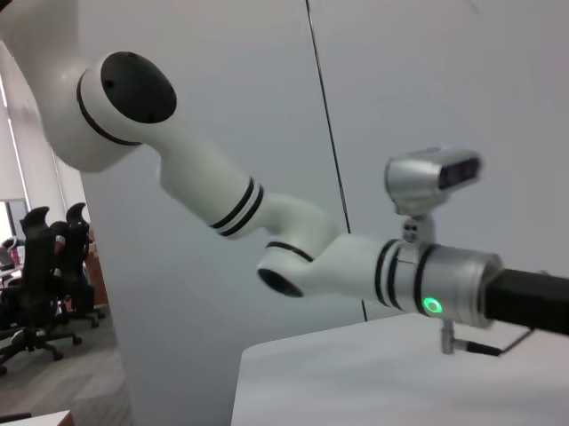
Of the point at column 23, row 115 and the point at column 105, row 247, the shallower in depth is the point at column 105, row 247.
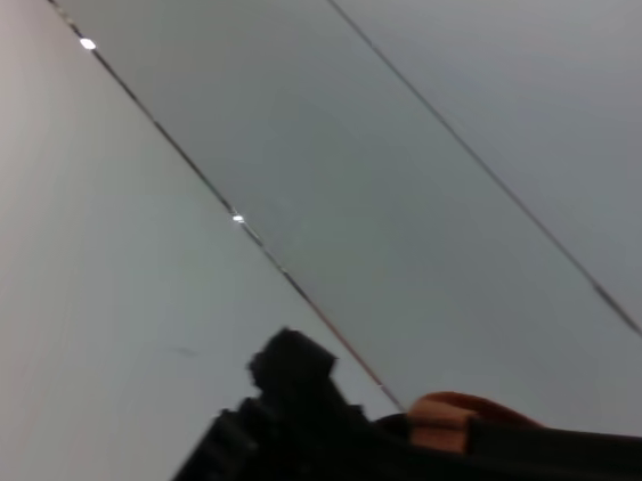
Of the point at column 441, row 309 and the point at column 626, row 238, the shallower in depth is the point at column 626, row 238.
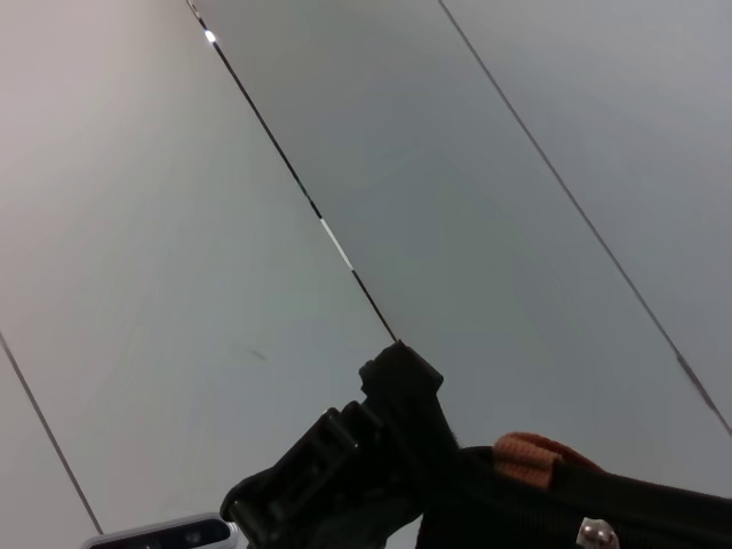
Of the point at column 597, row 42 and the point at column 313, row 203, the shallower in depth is the point at column 597, row 42.
